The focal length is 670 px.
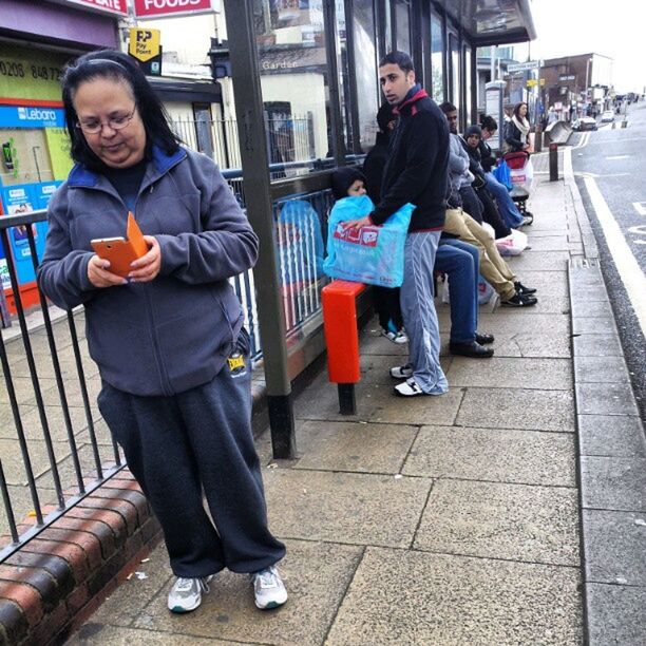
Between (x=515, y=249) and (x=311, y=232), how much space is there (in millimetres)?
4201

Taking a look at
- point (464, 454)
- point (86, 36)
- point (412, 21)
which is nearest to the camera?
point (464, 454)

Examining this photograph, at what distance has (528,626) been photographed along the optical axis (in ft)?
7.11

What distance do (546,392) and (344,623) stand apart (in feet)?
7.59

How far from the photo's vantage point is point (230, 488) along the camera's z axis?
2232 mm

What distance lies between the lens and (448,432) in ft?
11.9

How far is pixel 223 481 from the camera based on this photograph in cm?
222

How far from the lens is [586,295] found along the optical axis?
6027 millimetres

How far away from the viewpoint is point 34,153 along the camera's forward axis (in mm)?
7656

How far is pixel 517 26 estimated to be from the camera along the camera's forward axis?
9.55 metres

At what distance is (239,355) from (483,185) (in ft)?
17.5

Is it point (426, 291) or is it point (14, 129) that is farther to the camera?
point (14, 129)

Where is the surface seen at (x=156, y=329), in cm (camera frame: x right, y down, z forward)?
(-49, 2, 199)

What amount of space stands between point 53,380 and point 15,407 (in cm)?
290

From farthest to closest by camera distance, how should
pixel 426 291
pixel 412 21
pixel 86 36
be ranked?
pixel 86 36, pixel 412 21, pixel 426 291

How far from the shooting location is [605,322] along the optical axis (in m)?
5.17

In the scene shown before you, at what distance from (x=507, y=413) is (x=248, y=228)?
2.26 metres

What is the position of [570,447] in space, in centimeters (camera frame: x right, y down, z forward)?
(124, 62, 336)

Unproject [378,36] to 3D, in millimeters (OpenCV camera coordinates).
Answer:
(462, -2387, 5590)

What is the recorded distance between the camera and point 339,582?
246 centimetres

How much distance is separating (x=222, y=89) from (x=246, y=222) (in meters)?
10.5

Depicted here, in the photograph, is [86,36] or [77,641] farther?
[86,36]

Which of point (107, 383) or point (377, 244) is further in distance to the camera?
point (377, 244)
